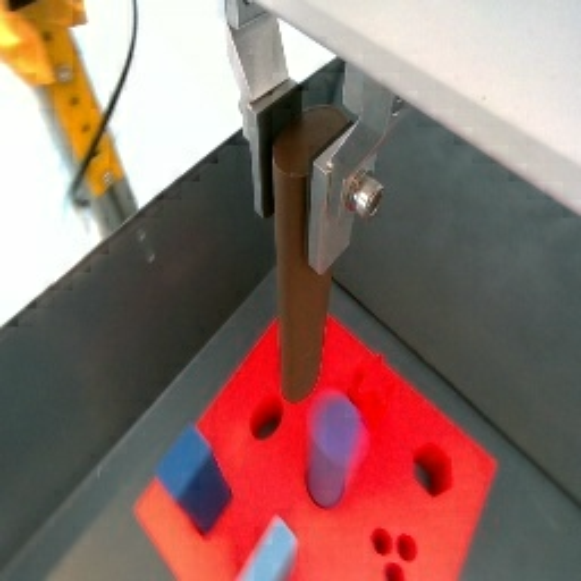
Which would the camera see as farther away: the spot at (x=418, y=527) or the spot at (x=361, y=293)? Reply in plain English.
The spot at (x=361, y=293) is farther.
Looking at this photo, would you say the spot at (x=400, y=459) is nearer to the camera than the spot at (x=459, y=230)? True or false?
True
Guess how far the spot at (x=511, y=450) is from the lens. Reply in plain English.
36.7 centimeters or so.
